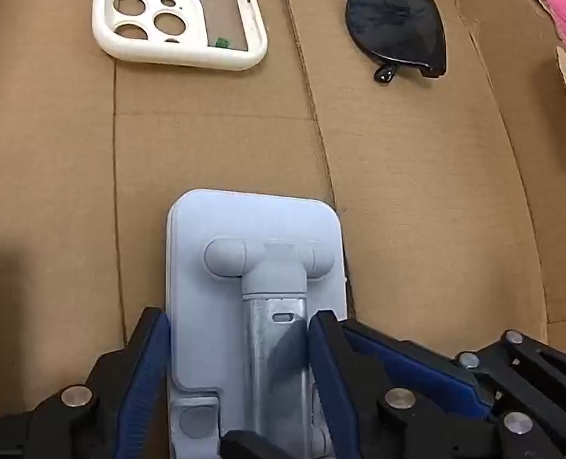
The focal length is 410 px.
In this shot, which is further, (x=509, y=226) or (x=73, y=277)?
(x=509, y=226)

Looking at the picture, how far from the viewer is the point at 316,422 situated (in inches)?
4.62

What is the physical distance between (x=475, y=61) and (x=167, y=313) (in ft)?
0.830

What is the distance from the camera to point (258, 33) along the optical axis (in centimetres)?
15.8

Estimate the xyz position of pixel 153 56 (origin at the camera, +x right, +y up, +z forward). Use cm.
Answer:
(-4.6, 6.3, 13.4)

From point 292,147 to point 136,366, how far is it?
0.103 meters

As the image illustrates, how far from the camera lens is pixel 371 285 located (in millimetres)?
161

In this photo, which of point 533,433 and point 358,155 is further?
point 358,155

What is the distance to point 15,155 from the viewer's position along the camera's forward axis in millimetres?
112

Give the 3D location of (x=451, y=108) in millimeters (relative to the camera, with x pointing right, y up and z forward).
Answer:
(99, 67, 215)

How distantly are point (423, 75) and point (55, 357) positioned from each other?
0.207 m

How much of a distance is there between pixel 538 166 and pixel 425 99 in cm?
9.4

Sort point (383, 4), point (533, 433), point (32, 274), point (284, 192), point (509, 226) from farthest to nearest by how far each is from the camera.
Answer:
point (509, 226) > point (383, 4) > point (284, 192) > point (32, 274) > point (533, 433)

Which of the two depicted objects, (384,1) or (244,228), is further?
(384,1)

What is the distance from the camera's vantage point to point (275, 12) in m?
0.174

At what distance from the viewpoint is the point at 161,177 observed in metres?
0.133

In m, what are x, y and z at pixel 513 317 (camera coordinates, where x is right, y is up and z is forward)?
(0.131, -0.050, 0.203)

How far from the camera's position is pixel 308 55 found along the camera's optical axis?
0.576 feet

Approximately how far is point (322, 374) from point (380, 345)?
29 mm

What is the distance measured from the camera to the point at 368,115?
0.183 meters

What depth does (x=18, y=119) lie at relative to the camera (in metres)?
0.114

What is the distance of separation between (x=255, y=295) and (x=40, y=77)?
107 mm

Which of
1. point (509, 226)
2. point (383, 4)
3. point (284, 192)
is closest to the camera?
point (284, 192)
